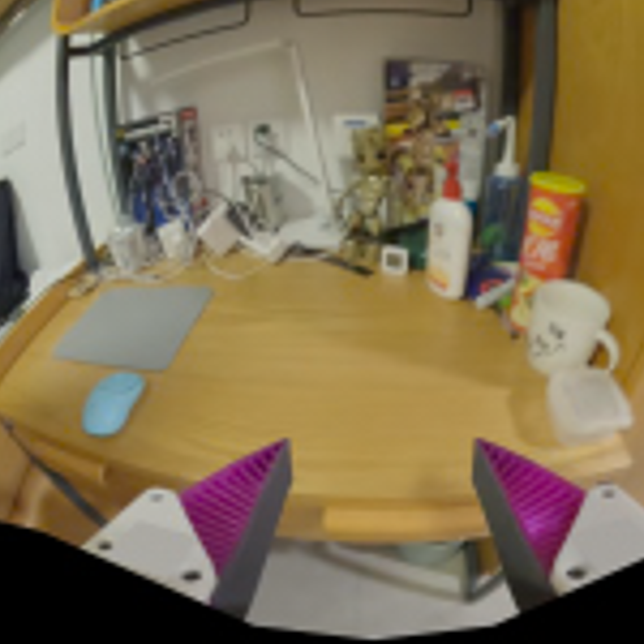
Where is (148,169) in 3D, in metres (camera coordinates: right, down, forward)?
(-0.400, -0.327, 0.725)

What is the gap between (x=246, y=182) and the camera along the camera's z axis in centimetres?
72.6

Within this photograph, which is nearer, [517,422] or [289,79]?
[517,422]

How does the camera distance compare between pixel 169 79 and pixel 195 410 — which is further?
pixel 169 79

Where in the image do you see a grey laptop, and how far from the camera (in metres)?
(135, 324), 0.562 metres

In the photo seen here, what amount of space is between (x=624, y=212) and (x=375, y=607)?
1.012m

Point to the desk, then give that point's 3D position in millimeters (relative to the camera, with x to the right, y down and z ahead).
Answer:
(324, 379), at (1, 67, 434)

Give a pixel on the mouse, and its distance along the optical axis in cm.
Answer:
[109, 401], 40.3 cm

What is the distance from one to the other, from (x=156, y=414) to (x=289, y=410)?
16.2cm

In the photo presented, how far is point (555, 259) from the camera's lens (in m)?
0.384

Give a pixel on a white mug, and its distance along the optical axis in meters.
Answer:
(564, 324), 0.336 meters

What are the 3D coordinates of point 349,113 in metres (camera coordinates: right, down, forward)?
(0.045, -0.420, 0.677)

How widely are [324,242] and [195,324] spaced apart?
300 millimetres

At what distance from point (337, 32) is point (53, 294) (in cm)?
77.8

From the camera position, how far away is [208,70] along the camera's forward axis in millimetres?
656

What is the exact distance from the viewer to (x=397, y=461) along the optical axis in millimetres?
332

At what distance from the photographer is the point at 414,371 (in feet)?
1.412

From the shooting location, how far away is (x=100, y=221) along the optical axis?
874 millimetres

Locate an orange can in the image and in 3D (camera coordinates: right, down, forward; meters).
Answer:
(551, 229), at (0.264, -0.106, 0.368)

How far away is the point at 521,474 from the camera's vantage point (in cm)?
11.2

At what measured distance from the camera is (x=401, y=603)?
2.500 ft
